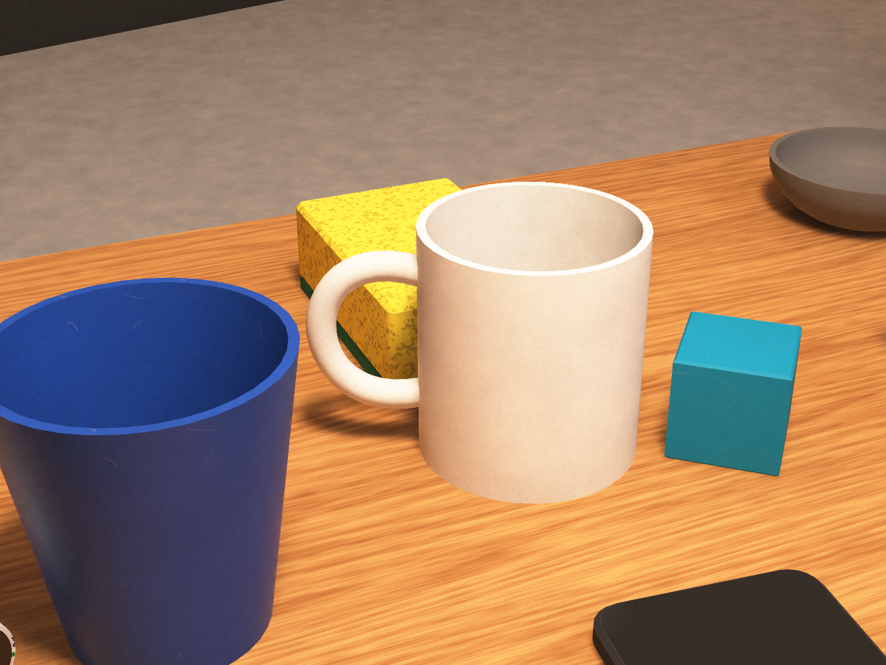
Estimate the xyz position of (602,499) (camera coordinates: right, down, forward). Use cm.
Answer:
(5.1, 5.4, 42.1)

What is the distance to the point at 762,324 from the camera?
44.6 cm

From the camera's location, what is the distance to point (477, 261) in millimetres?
453

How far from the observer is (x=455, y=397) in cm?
41.2

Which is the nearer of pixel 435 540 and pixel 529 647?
pixel 529 647

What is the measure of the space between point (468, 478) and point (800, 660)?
0.123 meters

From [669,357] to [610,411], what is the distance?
0.325 feet

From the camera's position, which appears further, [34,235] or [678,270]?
[34,235]

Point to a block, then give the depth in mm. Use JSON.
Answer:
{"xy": [732, 392], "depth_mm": 423}

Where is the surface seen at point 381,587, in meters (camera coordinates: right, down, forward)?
(-0.018, 0.075, 0.382)

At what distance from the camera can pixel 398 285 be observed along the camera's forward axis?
0.470 m

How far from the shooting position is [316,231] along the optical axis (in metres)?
0.518

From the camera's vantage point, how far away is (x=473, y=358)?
40.1cm

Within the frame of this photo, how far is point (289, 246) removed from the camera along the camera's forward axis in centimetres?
59.8

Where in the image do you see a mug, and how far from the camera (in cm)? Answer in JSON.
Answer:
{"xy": [512, 338], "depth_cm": 39.2}

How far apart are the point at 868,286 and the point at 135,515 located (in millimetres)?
362

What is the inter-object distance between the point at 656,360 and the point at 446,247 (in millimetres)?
109

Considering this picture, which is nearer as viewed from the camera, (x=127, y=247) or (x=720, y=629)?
(x=720, y=629)

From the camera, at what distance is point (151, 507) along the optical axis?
31.0 centimetres
